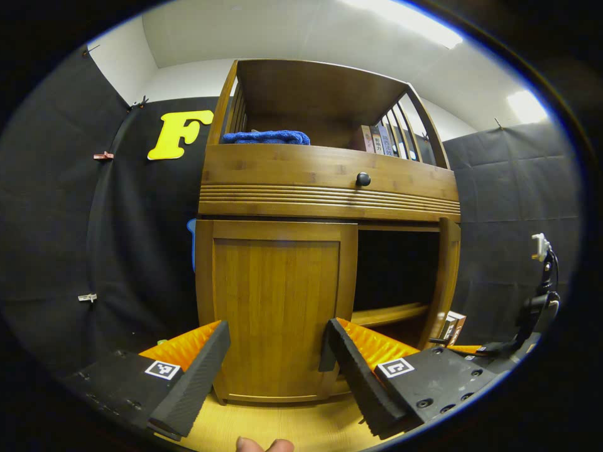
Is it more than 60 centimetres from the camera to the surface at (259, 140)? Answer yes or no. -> no
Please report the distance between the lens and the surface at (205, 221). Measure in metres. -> Measured from the camera, the surface at (205, 221) is 0.309 metres away.
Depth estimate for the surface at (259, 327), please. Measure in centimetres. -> In camera coordinates, the surface at (259, 327) has a depth of 31.6 centimetres.
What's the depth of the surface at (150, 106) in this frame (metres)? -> From the viewpoint of this photo, the surface at (150, 106) is 0.671 metres away.
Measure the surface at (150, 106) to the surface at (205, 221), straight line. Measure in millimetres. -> Straight-line distance, the surface at (150, 106) to the surface at (205, 221): 1051 millimetres.
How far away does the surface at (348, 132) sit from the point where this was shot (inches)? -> Looking through the camera, the surface at (348, 132) is about 31.2 inches away.
